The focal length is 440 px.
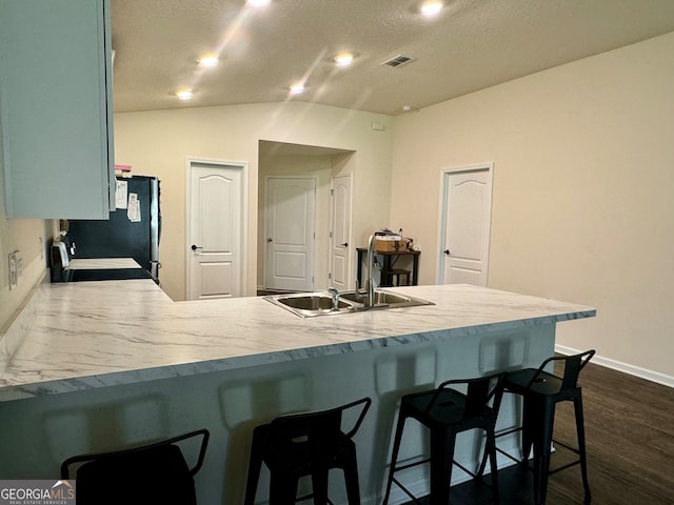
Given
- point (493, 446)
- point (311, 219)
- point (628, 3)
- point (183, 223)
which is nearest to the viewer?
point (493, 446)

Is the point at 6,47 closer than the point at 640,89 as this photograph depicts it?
Yes

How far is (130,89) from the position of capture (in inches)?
164

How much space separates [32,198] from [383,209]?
18.1 feet

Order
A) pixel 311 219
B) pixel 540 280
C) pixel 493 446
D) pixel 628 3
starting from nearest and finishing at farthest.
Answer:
pixel 493 446 < pixel 628 3 < pixel 540 280 < pixel 311 219

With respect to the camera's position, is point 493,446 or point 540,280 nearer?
point 493,446

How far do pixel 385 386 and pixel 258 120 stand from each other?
455 cm

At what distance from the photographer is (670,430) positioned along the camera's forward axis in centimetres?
280

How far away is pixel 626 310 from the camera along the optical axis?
3797 millimetres

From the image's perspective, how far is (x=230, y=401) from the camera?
161cm

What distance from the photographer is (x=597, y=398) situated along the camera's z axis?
10.8 feet

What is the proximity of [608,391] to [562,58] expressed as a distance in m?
2.95

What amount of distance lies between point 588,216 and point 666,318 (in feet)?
3.48

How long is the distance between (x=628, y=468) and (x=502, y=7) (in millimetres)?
2954

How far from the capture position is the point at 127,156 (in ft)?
16.5

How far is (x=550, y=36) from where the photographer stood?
352 cm

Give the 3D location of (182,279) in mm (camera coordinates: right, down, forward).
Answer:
(-1937, 337, 5488)

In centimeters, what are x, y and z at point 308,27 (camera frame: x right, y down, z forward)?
(-21, -162, 314)

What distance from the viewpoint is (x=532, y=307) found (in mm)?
2188

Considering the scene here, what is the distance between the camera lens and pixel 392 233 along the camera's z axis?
616 cm

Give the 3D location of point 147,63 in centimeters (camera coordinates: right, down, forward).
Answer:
(-151, -151, 349)

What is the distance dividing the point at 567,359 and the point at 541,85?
11.4 ft

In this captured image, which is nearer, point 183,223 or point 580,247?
point 580,247
